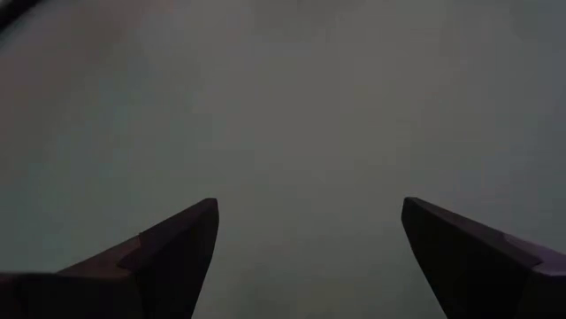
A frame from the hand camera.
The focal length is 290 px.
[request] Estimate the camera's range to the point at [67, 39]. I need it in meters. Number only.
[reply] 0.332
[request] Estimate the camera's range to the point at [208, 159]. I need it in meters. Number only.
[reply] 0.189
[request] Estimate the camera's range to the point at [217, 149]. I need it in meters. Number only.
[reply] 0.192
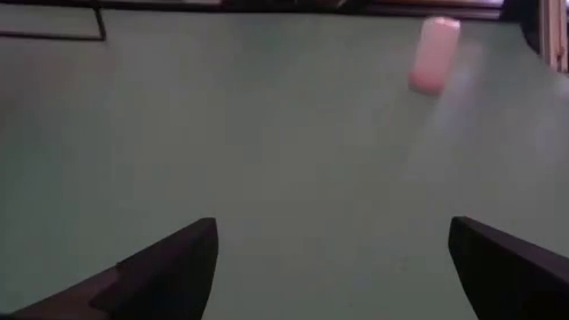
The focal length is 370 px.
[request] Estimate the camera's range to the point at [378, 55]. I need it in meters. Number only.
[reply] 0.439
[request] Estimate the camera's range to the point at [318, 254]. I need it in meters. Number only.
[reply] 0.218
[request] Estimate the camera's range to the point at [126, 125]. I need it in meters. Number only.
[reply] 0.322
